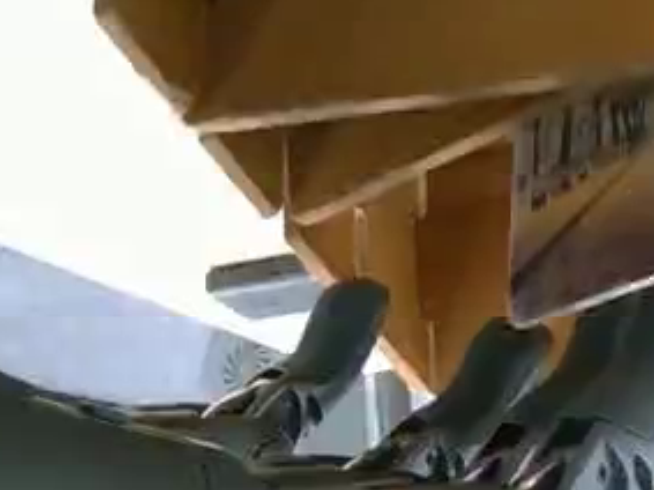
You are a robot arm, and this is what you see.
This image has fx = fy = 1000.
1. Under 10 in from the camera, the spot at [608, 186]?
yep
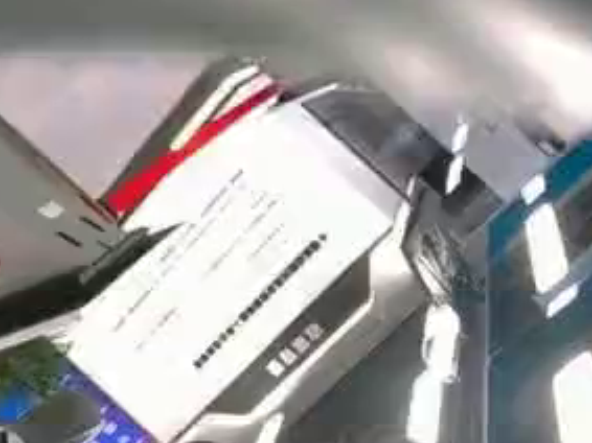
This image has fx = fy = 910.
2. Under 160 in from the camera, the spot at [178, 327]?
nope
